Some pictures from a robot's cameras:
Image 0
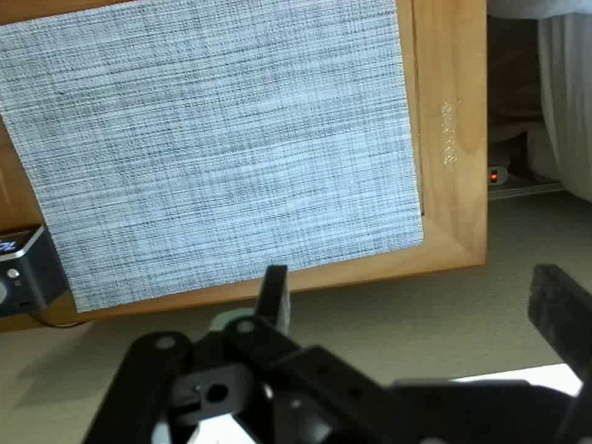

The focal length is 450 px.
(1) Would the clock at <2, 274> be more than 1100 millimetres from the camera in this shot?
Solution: Nope.
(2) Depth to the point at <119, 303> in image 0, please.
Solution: The depth is 583 millimetres.
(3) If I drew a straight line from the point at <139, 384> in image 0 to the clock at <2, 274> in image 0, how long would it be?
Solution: Just about 495 millimetres.
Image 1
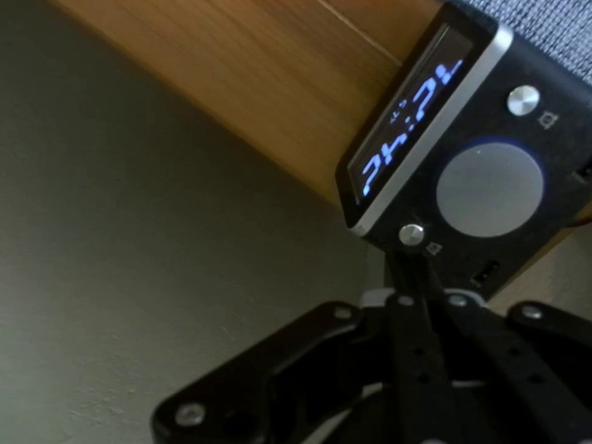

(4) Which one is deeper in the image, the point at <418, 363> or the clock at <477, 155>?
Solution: The clock at <477, 155> is farther.
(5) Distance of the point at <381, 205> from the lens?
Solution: I'd estimate 184 millimetres.
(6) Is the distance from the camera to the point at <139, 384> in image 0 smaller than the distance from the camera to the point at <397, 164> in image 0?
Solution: Yep.
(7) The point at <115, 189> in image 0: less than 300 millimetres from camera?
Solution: Nope.
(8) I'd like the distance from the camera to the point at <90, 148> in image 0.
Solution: Roughly 532 millimetres.
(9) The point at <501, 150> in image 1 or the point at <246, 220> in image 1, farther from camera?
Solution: The point at <246, 220> in image 1 lies farther out.
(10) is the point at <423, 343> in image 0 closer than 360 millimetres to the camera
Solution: Nope.
